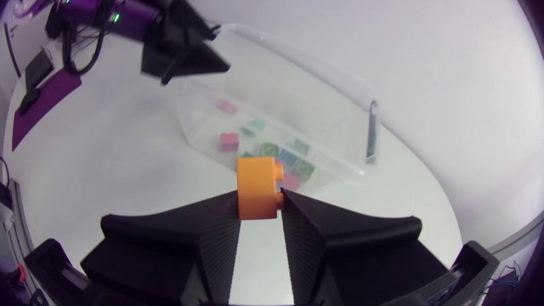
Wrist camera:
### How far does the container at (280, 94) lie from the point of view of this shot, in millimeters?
351 millimeters

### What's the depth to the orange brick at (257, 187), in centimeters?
9.2 centimeters

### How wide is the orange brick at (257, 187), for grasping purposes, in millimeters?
19 millimeters

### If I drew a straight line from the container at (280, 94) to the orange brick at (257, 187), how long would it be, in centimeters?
28.4 centimeters

